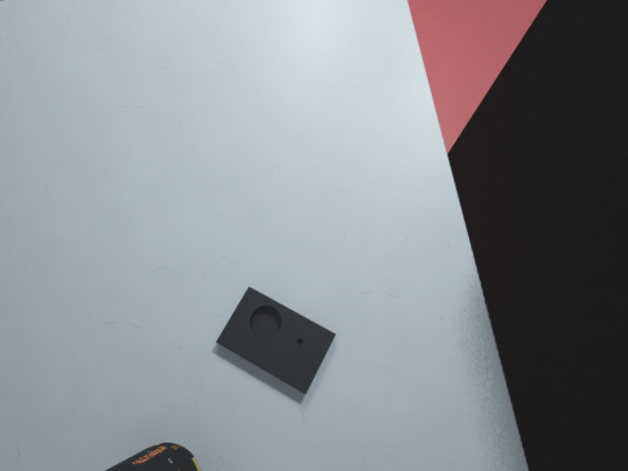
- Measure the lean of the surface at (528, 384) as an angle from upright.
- Approx. 0°.
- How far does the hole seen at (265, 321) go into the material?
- Approx. 7 mm.
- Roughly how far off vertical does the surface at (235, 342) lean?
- Approx. 90°.
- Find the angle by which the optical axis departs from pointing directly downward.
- Approx. 18°.
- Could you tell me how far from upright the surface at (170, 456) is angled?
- Approx. 0°.
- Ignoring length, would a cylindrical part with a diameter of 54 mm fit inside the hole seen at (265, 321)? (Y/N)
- N.
